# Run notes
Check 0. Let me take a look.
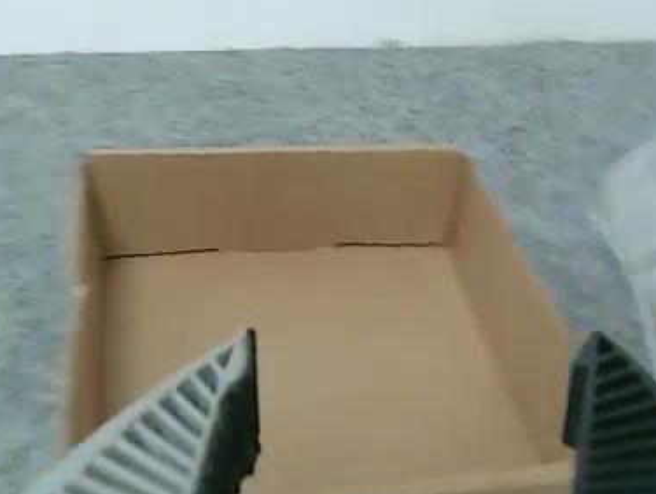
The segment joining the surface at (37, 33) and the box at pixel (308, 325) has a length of 255 mm.
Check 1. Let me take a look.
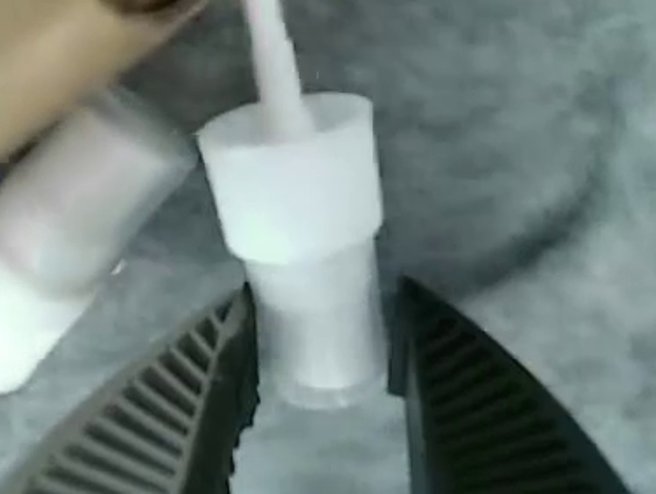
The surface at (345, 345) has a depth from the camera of 120 mm.
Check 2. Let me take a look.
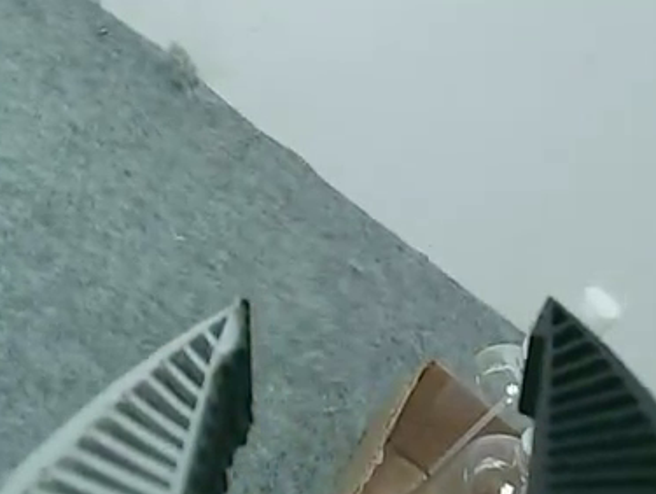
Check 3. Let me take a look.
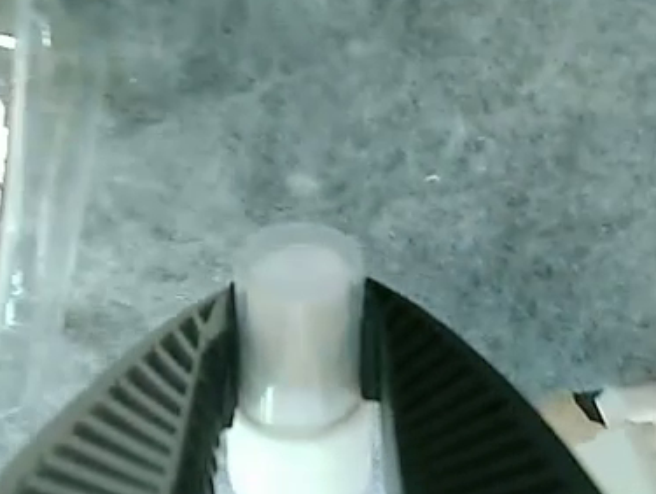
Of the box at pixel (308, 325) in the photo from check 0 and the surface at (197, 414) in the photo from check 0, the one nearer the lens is the surface at (197, 414) in the photo from check 0.
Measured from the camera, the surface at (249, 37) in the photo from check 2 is 567 mm away.
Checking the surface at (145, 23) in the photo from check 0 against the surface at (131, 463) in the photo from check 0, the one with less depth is the surface at (131, 463) in the photo from check 0.
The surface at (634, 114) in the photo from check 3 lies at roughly 182 mm from the camera.
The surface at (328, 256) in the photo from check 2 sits 512 mm from the camera.
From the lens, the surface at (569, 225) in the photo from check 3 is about 194 mm away.
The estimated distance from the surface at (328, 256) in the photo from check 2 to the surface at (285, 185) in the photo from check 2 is 65 mm.
